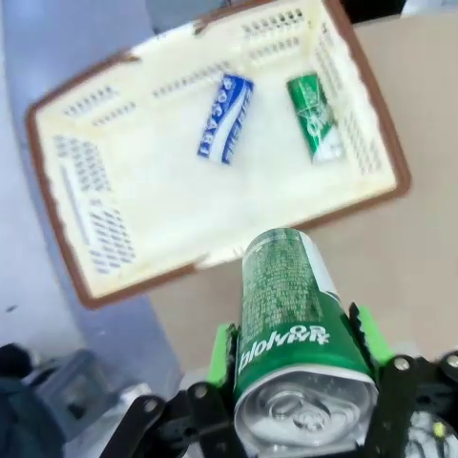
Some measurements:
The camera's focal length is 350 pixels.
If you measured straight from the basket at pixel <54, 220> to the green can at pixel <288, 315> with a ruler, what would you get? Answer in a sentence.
Going straight from the basket at pixel <54, 220> to the green can at pixel <288, 315> covers 33.1 centimetres.
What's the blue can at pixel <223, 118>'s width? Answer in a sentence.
A grasp on the blue can at pixel <223, 118> requires a jaw opening of about 4.7 centimetres.
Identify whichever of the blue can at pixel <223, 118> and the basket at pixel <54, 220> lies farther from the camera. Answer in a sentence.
When the blue can at pixel <223, 118> and the basket at pixel <54, 220> are compared by camera distance, the farther is the blue can.
